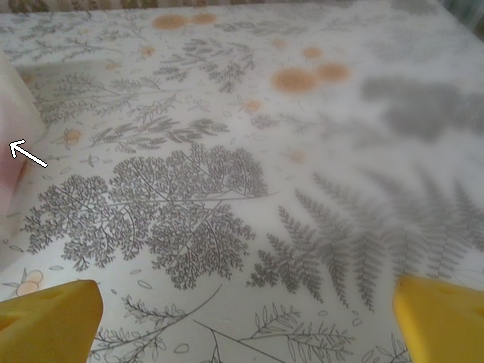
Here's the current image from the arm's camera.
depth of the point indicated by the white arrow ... 19.9 centimeters
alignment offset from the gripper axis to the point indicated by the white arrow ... Left: 15.8 centimeters, up: 1.1 centimeters
